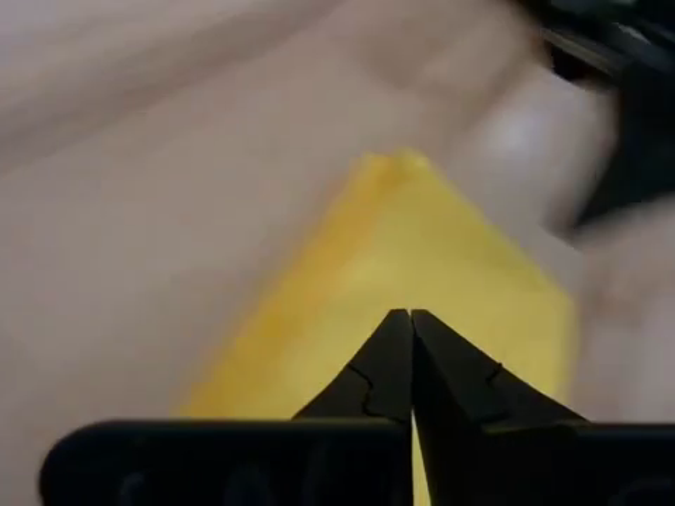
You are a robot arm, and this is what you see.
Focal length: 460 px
- How far are the gripper fingertips from the yellow towel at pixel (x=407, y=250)? Report lengths in centimetres.
- around 13.4 cm
